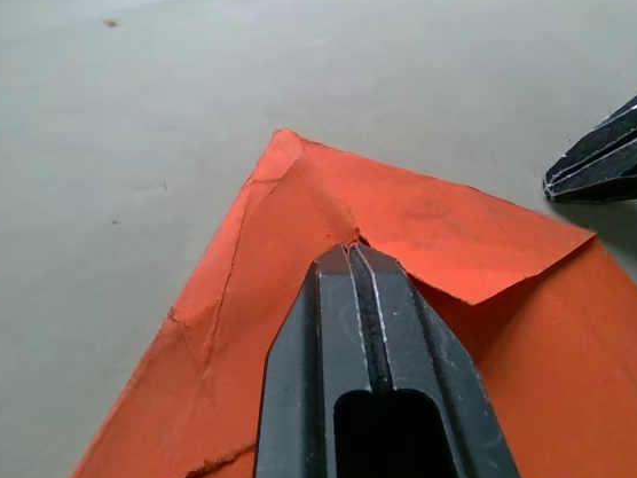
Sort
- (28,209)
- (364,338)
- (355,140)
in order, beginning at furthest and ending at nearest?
(355,140)
(28,209)
(364,338)

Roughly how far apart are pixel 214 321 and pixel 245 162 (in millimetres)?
50

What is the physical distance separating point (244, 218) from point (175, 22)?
88 mm

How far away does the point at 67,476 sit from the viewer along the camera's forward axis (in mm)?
74

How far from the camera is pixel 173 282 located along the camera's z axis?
98 mm

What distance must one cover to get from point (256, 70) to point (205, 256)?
0.247ft

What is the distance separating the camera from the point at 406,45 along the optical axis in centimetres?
17.9

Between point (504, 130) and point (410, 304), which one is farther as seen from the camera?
point (504, 130)

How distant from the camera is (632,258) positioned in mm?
138

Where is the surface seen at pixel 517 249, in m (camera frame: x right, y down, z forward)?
(0.052, 0.003, 0.119)

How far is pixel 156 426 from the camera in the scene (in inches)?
3.07

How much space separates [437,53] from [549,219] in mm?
86

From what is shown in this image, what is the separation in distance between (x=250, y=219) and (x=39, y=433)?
0.198ft

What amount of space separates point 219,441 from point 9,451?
1.36 inches

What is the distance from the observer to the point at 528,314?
4.18 inches

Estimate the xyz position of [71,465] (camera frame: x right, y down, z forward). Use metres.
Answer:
(-0.041, 0.038, 0.075)

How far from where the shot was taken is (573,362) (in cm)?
10.2

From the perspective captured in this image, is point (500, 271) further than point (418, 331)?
Yes

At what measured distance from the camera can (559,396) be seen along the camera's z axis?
9.7 cm

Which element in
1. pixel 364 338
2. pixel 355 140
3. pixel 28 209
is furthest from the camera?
pixel 355 140

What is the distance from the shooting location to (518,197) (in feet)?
0.468

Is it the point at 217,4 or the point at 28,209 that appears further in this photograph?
the point at 217,4

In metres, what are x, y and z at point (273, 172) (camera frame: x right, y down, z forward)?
(-0.012, -0.018, 0.122)
